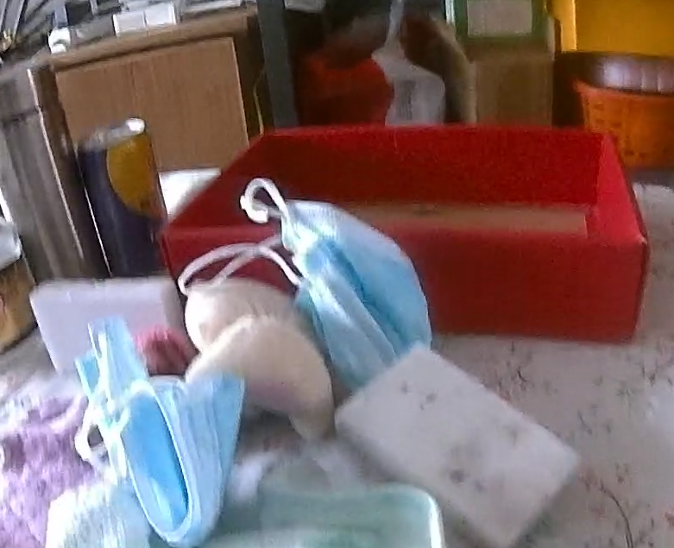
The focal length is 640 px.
<question>Work out how far the point at 132,7 is from the camera's viewpoint.</question>
<answer>~37.0 inches</answer>
<question>For this photo, is the point at 34,544 or the point at 484,69 closer to the camera?</question>
<answer>The point at 34,544</answer>
<question>What's the camera-distance offset of the point at 40,203 beyond the point at 227,314?</question>
<answer>~4.3 inches</answer>
<question>Give the depth of the point at 588,322 relative to the camera.</question>
<answer>~13.5 inches</answer>
<question>Can you estimate how far the point at 330,515 is from the point at 588,322?</question>
<answer>~7.4 inches</answer>
<question>I'd like the distance from the camera to the point at 330,515.</question>
<answer>~9.6 inches</answer>
<question>Tell me the distance between the point at 227,314 and the point at 132,7.</question>
<answer>~32.5 inches</answer>
<question>what's the real distance the point at 40,203 to the point at 34,544</question>
<answer>~9.5 inches</answer>
